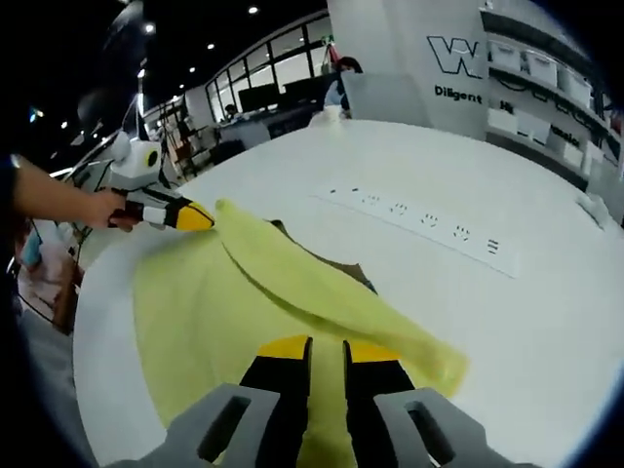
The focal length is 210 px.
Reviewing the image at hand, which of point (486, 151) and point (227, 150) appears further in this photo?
point (227, 150)

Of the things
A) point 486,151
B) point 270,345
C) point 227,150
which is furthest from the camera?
point 227,150

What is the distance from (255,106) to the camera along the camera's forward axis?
217.3 cm

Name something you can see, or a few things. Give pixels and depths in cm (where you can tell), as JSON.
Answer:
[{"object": "garment", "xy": [195, 302], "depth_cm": 17.0}, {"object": "white power strip", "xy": [419, 219], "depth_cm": 22.5}, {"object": "table", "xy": [546, 322]}]

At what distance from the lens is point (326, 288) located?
163 millimetres

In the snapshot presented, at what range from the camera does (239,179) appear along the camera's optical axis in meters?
0.408

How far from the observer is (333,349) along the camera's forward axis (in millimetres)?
127

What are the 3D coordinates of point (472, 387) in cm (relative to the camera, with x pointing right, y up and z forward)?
(10.3, -10.0, 8.8)

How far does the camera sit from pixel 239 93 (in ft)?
6.325

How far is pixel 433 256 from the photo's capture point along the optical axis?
0.182 metres

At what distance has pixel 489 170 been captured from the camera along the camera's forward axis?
319 mm

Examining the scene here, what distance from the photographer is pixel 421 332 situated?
0.122 m

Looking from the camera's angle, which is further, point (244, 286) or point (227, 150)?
point (227, 150)

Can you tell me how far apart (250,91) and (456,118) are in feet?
8.176

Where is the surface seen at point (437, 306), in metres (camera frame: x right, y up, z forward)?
(0.092, -0.051, 0.143)

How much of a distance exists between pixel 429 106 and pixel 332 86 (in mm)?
1078

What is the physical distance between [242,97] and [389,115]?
2.156m

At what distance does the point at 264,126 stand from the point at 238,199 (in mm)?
1813
